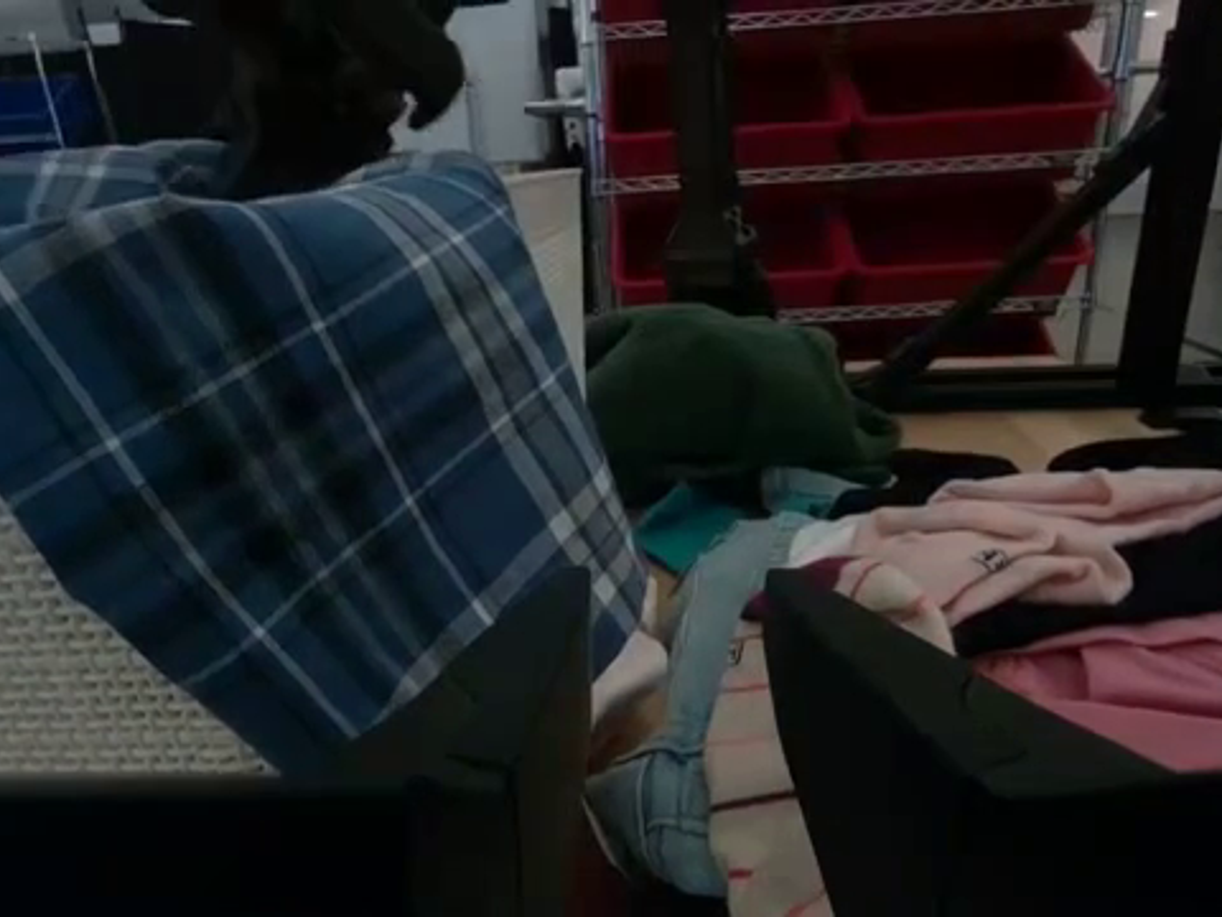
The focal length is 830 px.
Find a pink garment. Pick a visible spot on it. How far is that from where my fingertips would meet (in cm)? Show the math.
Where the fingertips would meet: pixel (688, 610), depth ≈ 11.0 cm
Pink garment: pixel (1009, 538), depth ≈ 22.9 cm
Ahead = object depth - fingertip depth = 22.9 - 11.0 = 11.9 cm
Right of the fingertips ≈ 10.1 cm
Down from the fingertips ≈ 0.1 cm
Total distance = √(ahead² + right² + down²) = √(11.9² + 10.1² + 0.1²) = 15.6 cm
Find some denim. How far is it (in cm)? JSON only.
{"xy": [647, 790], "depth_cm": 24.9}
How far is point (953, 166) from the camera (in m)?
2.02
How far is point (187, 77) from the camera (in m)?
4.15
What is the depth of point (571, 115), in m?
2.32
